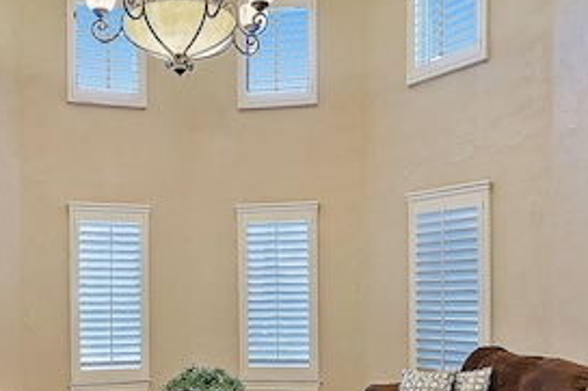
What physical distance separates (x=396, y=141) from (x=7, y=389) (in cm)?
406

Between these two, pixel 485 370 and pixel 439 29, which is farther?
pixel 439 29

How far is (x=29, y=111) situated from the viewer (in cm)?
561

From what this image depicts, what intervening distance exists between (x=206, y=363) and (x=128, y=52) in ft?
9.92

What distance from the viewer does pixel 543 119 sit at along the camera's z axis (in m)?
5.07

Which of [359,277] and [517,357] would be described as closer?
[517,357]

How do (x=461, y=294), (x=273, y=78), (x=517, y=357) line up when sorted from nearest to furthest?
(x=517, y=357) → (x=461, y=294) → (x=273, y=78)

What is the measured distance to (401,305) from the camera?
5722 millimetres

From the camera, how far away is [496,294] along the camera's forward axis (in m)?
5.18

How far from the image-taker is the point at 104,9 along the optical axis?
12.0ft

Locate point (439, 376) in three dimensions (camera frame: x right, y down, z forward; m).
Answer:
(1.02, 1.30, 4.57)

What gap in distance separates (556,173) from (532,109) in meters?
0.54

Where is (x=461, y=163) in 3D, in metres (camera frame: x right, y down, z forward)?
(1.31, -0.22, 5.52)

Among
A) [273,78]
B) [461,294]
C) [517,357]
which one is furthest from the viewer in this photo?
[273,78]

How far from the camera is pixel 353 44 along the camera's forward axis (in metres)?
6.30

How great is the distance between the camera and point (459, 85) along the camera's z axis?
5.62 metres

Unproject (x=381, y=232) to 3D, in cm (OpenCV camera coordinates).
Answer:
(76, 36, 594)

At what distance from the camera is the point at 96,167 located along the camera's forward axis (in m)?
5.79

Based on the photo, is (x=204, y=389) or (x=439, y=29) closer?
(x=204, y=389)

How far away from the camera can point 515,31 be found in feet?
17.5

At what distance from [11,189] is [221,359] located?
97.5 inches

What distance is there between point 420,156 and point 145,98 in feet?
8.32

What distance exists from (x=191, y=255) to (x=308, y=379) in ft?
5.26
